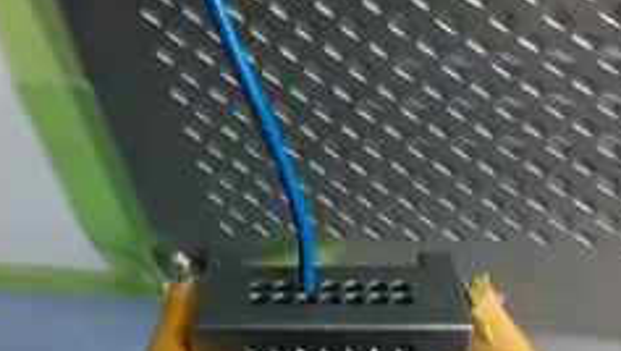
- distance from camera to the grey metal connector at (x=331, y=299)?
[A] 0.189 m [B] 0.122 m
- B
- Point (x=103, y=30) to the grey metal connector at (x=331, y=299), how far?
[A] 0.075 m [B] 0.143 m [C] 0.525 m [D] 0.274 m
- D
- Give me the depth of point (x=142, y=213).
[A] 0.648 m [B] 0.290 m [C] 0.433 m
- C
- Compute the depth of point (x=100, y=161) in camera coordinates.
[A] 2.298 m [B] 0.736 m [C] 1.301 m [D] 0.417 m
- D
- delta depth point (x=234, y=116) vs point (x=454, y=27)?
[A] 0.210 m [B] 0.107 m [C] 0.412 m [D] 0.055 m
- D
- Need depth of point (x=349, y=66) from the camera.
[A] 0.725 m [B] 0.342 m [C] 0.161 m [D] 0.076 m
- B
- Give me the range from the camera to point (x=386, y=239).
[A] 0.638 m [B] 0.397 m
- B
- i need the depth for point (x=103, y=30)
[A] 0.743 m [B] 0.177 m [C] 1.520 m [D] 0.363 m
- D
